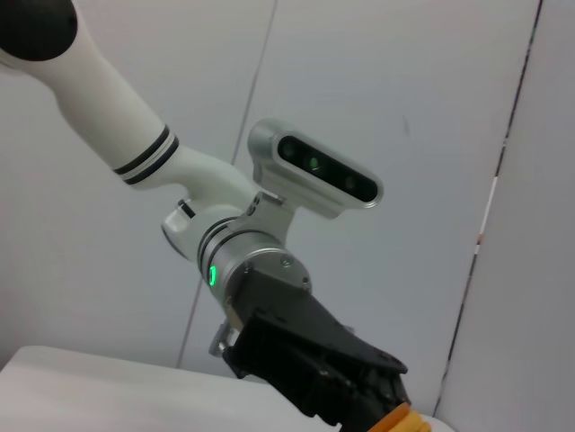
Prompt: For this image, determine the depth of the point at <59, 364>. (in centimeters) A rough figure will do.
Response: 73 centimeters

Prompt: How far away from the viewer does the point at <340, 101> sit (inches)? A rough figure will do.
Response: 34 inches

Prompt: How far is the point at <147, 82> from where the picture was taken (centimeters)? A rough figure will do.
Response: 79 centimeters

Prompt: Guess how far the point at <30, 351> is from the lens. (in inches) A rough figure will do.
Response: 29 inches

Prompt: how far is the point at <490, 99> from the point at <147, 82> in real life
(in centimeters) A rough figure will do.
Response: 56 centimeters

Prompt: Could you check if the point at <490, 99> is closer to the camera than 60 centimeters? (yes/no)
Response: No

